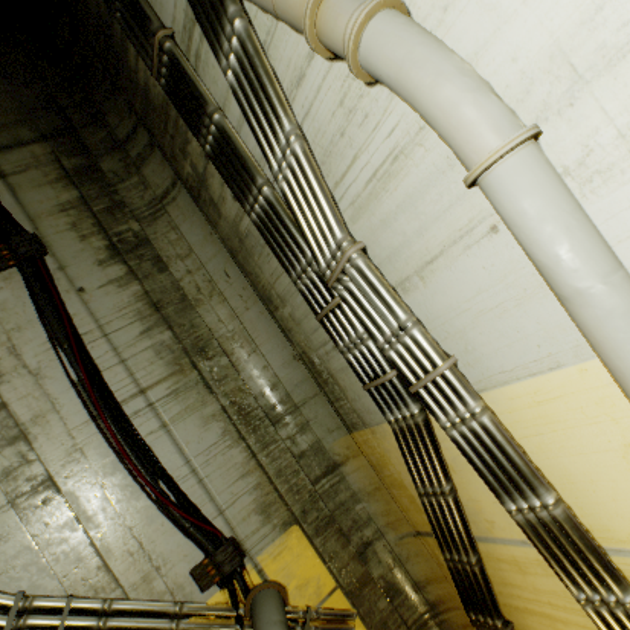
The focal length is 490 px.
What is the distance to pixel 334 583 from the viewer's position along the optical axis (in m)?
4.30

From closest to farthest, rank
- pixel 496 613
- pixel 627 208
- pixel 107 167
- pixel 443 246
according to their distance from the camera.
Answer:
1. pixel 627 208
2. pixel 443 246
3. pixel 496 613
4. pixel 107 167

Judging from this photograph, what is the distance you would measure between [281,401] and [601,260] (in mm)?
3456

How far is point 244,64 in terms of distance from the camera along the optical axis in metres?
2.74

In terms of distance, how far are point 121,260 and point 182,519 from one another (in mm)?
2284

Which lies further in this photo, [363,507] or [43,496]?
[363,507]

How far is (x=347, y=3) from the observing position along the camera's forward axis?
188 centimetres

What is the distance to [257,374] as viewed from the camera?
183 inches

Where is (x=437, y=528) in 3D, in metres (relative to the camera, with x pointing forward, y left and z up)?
(3.68, -0.94, -1.63)

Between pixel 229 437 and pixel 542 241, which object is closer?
pixel 542 241

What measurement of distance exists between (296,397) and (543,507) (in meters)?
2.50

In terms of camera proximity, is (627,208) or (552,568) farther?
(552,568)

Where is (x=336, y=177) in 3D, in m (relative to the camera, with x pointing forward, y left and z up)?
(2.80, -0.13, 0.79)

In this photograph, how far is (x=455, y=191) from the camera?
7.09 feet

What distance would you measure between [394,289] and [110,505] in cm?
280

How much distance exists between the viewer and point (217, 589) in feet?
13.2

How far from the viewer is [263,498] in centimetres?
434

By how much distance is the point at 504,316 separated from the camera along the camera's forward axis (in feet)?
7.48

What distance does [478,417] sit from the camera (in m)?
2.57

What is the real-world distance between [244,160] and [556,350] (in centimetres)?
230

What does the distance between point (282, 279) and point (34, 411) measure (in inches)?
83.5

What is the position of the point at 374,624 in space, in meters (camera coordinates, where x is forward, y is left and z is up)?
(4.29, -0.54, -2.70)

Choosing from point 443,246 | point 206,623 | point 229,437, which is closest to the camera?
point 443,246
